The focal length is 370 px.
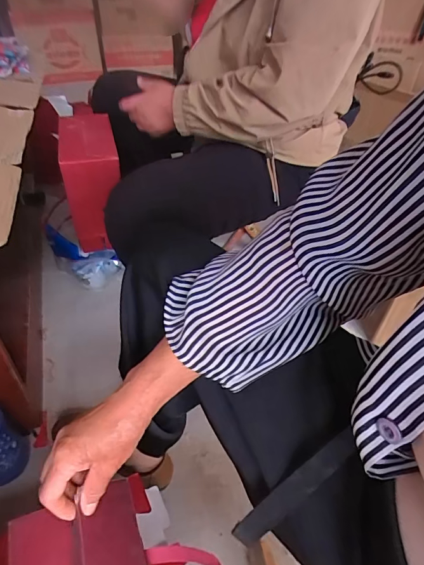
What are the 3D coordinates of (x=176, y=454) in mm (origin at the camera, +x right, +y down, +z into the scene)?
(-70, 341, 736)

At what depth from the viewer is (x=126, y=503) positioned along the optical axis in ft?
1.31

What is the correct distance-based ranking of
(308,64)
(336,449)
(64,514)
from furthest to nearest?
(308,64) > (64,514) > (336,449)

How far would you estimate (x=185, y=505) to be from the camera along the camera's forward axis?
66.9 centimetres

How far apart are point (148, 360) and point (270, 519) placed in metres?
0.19

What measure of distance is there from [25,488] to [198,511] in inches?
12.41

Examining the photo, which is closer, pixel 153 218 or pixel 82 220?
pixel 153 218

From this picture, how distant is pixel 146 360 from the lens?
0.37m

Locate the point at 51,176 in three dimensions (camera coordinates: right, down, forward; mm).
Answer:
(-616, -407, 1419)

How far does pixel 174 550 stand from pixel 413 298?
35.4 centimetres

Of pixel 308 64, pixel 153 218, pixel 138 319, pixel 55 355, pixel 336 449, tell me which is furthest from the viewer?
pixel 55 355

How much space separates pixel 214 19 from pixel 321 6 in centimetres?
17.7

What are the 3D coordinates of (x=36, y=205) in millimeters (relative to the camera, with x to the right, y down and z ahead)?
(-559, -246, 1181)

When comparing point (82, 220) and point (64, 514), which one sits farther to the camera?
point (82, 220)

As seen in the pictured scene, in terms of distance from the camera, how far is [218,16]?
0.61m

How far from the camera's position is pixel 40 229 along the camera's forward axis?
1.16 metres

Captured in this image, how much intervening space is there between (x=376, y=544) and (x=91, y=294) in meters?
0.90

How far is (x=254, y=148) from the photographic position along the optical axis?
0.72m

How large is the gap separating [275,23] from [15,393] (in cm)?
76.7

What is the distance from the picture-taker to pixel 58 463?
1.131 feet

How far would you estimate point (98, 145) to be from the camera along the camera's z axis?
2.694 ft

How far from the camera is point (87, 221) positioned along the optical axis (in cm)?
87.7
